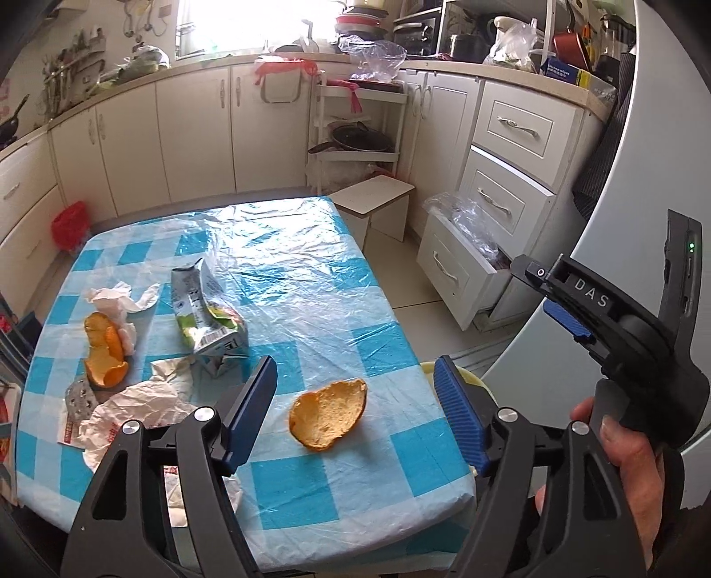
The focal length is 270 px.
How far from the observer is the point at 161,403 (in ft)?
0.567

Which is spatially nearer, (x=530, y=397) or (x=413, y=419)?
(x=413, y=419)

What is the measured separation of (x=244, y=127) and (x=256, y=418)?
1.298 metres

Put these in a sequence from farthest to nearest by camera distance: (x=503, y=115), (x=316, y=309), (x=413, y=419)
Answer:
(x=503, y=115) > (x=316, y=309) > (x=413, y=419)

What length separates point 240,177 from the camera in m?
1.185

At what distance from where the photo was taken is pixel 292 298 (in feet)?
0.976

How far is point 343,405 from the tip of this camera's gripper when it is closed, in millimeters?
94

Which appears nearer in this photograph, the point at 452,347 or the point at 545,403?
the point at 545,403

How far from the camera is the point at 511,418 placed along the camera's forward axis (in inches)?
2.70

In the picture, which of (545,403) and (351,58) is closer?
(545,403)

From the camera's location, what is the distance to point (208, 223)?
393 millimetres

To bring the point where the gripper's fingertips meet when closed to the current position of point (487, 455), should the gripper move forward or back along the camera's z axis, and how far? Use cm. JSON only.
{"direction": "back", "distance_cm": 7.0}

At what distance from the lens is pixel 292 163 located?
121.0cm

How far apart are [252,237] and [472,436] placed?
37.4 centimetres

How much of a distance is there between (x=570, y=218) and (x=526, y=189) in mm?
137

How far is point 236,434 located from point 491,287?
707 mm

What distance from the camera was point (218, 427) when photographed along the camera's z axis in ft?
0.230

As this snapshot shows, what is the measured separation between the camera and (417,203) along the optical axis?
1043 mm

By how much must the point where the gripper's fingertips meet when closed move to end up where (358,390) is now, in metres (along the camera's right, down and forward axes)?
(0.004, 0.043, 0.070)

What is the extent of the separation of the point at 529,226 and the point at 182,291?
2.252 feet

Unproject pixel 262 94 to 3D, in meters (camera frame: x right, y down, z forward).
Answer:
(-0.382, -0.823, 0.895)

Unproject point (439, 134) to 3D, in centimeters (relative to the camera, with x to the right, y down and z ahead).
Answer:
(29.8, -53.7, 80.9)

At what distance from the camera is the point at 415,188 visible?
1.033 metres

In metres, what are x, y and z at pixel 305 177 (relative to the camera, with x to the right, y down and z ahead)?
(-0.238, -0.562, 1.287)

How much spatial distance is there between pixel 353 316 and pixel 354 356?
0.161 ft

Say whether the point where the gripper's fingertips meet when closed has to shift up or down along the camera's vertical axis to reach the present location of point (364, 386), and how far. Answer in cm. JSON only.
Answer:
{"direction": "down", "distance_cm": 3.5}

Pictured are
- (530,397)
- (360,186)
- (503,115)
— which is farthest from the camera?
(360,186)
